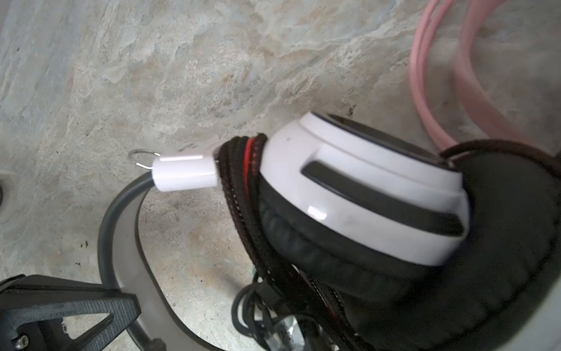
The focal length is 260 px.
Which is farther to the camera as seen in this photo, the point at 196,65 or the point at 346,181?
the point at 196,65

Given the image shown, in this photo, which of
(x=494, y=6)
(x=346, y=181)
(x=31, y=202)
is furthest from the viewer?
(x=31, y=202)

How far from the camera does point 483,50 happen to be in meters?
0.233

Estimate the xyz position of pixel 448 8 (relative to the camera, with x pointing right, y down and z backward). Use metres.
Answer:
(0.120, -0.113, -0.235)

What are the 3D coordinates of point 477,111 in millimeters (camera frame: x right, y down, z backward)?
(125, -37, -204)

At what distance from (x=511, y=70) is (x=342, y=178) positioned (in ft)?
0.682

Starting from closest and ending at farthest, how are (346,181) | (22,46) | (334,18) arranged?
(346,181) < (334,18) < (22,46)

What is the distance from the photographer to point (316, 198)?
86 millimetres

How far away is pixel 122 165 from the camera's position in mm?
291

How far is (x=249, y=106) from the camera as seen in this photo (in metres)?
0.267

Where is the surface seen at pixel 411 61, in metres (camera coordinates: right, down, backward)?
(0.090, -0.074, -0.217)

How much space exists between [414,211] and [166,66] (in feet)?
0.998

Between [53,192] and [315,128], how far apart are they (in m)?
0.385

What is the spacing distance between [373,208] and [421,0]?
231 millimetres

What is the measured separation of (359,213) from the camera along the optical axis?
0.277 ft

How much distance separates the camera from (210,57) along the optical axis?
289 millimetres

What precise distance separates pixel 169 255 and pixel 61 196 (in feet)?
0.620

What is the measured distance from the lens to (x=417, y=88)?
0.213 m

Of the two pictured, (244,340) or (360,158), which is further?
(244,340)

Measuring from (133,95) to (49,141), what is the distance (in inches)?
6.04

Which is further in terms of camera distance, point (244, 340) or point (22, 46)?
point (22, 46)

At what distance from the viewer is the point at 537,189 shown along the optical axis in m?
0.093

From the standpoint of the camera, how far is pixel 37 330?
0.414 feet
